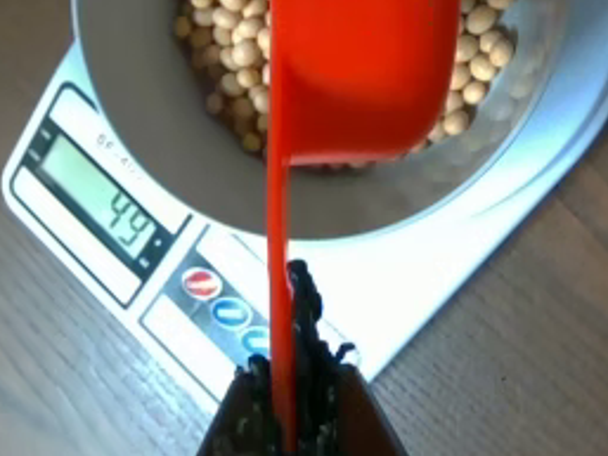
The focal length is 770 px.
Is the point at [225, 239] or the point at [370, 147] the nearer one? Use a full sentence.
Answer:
The point at [225, 239] and the point at [370, 147] differ in depth, and the closer of them is the point at [370, 147].
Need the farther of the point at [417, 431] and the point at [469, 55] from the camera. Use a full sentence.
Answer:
Measured from the camera, the farther of the point at [417, 431] and the point at [469, 55] is the point at [417, 431].
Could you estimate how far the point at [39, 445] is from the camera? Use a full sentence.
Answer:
The point at [39, 445] has a depth from the camera of 32.8 centimetres.
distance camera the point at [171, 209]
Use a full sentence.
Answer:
From the lens, the point at [171, 209] is about 26.4 centimetres away.
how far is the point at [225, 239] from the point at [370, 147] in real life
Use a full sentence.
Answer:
The segment joining the point at [370, 147] and the point at [225, 239] has a length of 13.6 centimetres.
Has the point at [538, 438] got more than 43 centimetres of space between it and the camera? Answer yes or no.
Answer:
No
